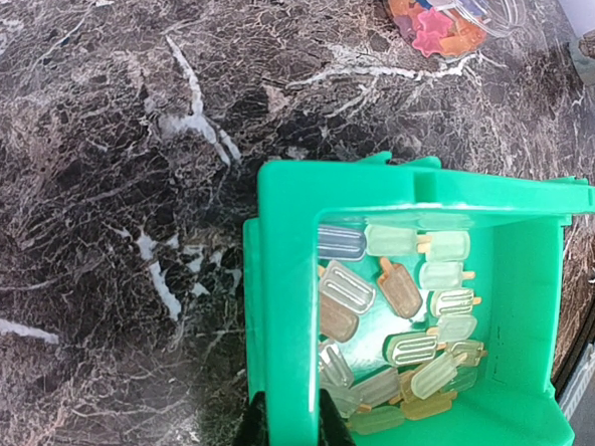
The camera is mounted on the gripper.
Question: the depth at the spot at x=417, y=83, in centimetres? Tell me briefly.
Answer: Close to 20.2 cm.

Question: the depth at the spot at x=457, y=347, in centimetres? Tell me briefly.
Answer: Close to 16.4 cm.

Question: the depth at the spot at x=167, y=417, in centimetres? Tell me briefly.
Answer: Close to 13.2 cm.

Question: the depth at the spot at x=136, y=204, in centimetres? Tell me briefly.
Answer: Close to 13.3 cm.

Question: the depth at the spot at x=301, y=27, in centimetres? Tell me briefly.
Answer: Close to 16.8 cm.

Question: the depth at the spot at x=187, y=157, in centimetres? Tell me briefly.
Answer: Close to 14.2 cm.

